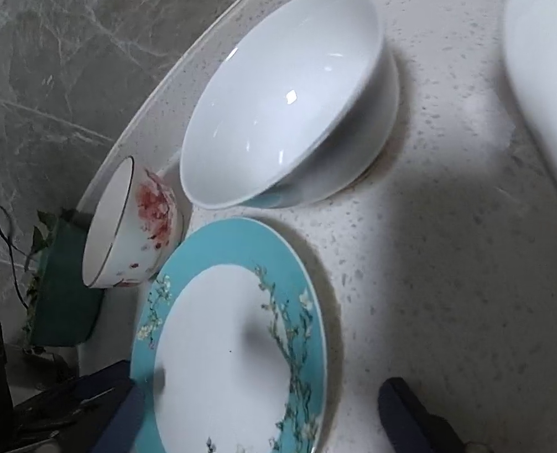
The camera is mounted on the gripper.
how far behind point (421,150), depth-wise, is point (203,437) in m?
0.029 m

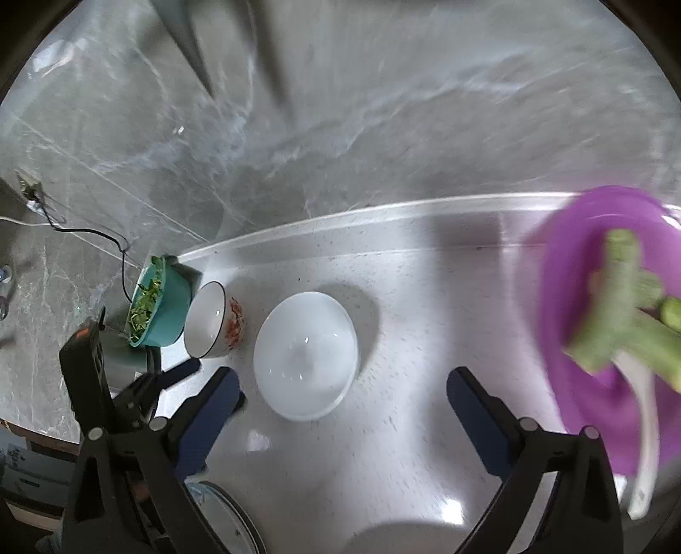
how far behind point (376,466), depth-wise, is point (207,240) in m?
0.171 m

